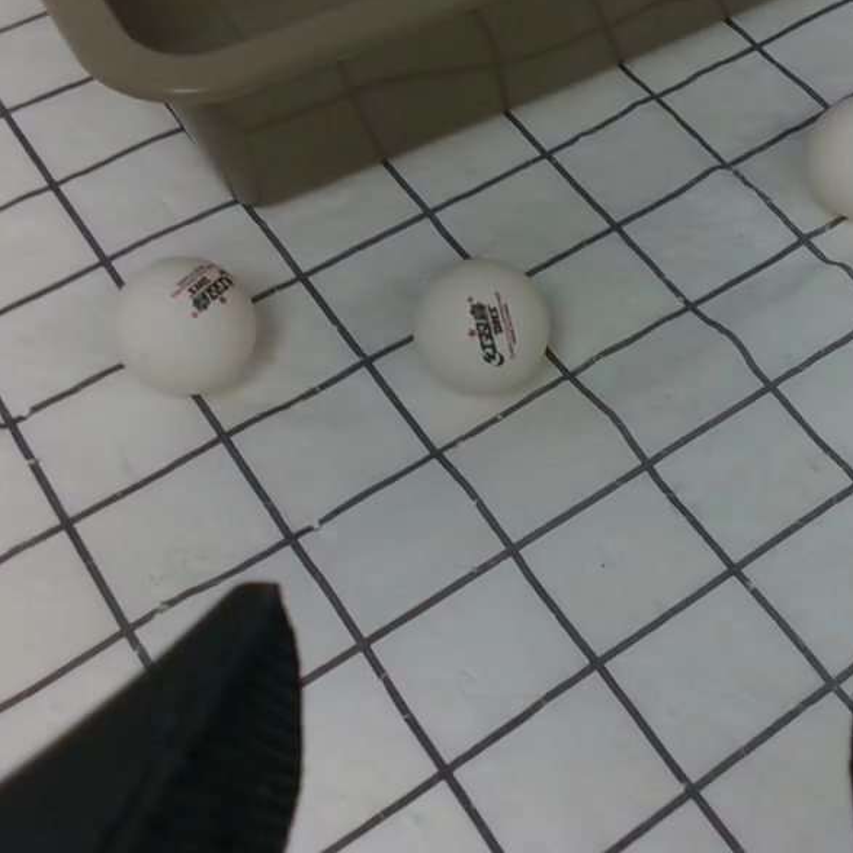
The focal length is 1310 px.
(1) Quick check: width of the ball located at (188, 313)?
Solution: Looks like 3.9 cm.
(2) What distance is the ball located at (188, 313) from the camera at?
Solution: I'd estimate 36.6 cm.
